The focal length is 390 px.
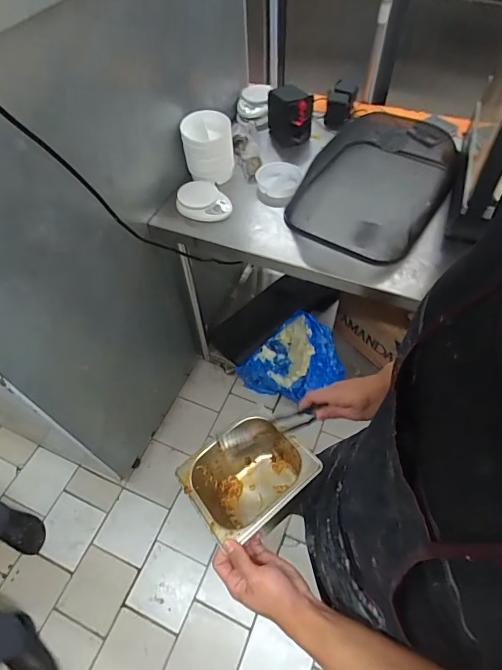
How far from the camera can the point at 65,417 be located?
1140mm

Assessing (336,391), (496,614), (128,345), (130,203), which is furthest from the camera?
(128,345)

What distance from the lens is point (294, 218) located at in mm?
987

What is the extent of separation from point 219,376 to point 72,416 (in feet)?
2.007

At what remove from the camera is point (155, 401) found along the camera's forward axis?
1.493 meters

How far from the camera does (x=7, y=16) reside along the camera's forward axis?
521mm

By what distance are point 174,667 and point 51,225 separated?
4.149ft

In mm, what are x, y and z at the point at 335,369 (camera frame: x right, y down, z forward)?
(305, 124, 1428)

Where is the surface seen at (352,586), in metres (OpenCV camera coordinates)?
(0.123, 0.304, 0.475)

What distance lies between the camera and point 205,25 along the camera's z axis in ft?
3.467

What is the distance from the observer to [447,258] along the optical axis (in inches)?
35.31

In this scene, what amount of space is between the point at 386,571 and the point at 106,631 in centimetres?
123.7

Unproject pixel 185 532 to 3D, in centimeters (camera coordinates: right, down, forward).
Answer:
(-21.9, 66.4, 132.3)

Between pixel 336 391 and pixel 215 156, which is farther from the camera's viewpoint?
pixel 215 156

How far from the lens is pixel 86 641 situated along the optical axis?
3.890 ft

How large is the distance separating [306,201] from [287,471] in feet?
2.204

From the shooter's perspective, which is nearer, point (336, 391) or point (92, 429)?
point (336, 391)

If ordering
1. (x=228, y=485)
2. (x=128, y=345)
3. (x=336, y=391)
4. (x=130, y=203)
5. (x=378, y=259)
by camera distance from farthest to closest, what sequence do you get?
1. (x=128, y=345)
2. (x=130, y=203)
3. (x=378, y=259)
4. (x=228, y=485)
5. (x=336, y=391)

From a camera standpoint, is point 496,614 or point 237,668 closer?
point 496,614

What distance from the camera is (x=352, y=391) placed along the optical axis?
595mm

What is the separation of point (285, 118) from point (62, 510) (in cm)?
145.5

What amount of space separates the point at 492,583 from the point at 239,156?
3.641 feet

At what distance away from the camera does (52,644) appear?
3.872ft
